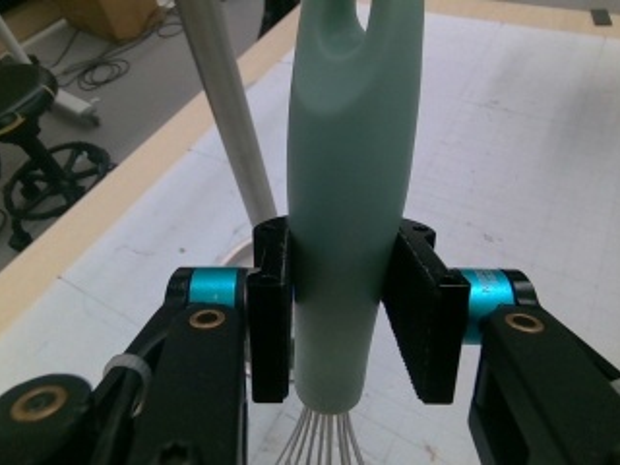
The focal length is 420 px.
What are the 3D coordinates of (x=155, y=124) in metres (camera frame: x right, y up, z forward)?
(-0.584, 0.407, 1.565)

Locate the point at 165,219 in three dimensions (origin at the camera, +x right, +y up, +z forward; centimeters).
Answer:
(-14.9, 1.3, 42.8)

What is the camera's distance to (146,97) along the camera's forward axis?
66.30 inches

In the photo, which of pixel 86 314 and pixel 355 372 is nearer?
pixel 355 372

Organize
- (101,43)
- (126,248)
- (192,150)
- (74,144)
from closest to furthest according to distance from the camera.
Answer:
1. (126,248)
2. (192,150)
3. (74,144)
4. (101,43)

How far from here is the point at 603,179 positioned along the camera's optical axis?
0.41 m

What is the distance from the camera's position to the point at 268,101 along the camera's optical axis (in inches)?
21.30

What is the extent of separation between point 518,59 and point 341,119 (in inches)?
22.28

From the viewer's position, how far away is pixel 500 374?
6.4 centimetres

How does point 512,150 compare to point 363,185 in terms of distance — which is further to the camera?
point 512,150

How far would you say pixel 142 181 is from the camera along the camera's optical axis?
0.47 m

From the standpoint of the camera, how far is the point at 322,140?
0.265 feet

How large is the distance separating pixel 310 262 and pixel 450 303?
0.112 ft

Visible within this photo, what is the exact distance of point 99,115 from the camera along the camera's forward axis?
5.371 ft

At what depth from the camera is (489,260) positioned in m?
0.36

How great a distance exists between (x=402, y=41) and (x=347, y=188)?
0.093ft

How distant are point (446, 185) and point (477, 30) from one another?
30.9 centimetres
